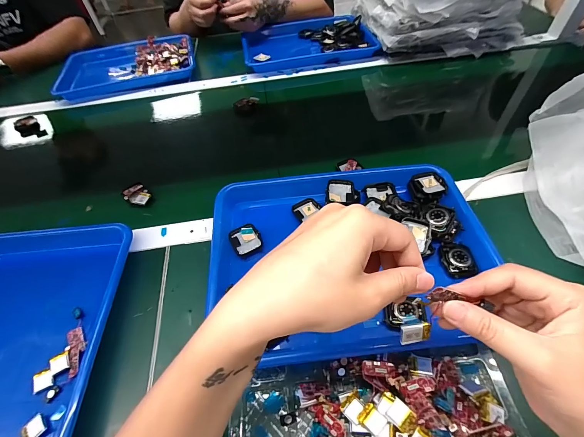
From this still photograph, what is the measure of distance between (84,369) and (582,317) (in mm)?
419

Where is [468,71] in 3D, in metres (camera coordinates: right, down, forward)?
(0.424, -0.353, 0.723)

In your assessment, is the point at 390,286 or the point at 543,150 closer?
the point at 390,286

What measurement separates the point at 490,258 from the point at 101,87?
2.906ft

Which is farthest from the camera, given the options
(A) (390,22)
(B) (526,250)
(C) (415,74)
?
(C) (415,74)

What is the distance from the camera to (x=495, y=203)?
43.1 centimetres

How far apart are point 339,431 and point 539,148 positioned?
1.411ft

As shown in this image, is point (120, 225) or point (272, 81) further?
point (272, 81)

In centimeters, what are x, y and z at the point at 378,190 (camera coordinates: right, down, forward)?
(12.5, -4.0, 43.3)

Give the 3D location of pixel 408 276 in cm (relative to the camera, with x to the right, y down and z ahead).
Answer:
(7.3, 3.6, 19.0)

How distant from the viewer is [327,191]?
408 mm

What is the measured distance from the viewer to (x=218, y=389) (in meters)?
0.174

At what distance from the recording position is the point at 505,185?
44.2 cm

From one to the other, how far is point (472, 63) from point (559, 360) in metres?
0.749

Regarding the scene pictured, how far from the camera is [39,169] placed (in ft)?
3.277

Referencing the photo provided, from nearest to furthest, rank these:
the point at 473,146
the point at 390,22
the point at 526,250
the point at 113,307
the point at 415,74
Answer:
1. the point at 113,307
2. the point at 526,250
3. the point at 390,22
4. the point at 415,74
5. the point at 473,146

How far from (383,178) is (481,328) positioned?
278mm

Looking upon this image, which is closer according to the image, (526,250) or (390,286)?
(390,286)

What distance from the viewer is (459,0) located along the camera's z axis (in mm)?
630

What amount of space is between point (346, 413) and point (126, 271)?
0.989 ft

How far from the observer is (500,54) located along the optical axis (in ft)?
2.337

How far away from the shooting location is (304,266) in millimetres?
160

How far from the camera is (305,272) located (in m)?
0.158
